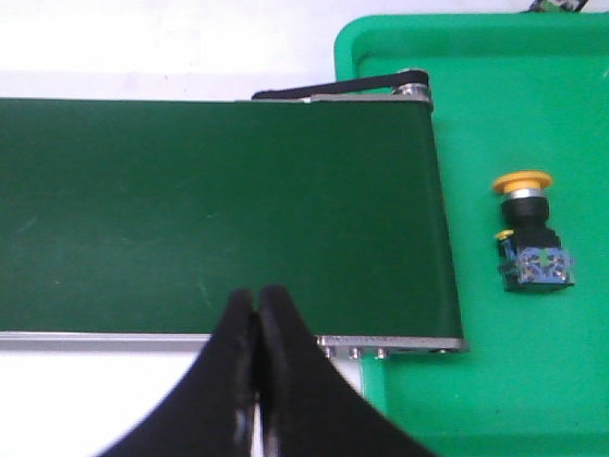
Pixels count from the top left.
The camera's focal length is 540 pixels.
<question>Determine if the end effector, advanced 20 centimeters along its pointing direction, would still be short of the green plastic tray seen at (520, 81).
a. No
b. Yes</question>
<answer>b</answer>
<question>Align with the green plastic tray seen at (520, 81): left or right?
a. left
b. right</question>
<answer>b</answer>
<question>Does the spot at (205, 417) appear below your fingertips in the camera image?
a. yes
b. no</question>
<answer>a</answer>
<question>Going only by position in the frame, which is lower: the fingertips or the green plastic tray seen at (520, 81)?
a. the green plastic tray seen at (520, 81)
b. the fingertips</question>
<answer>b</answer>
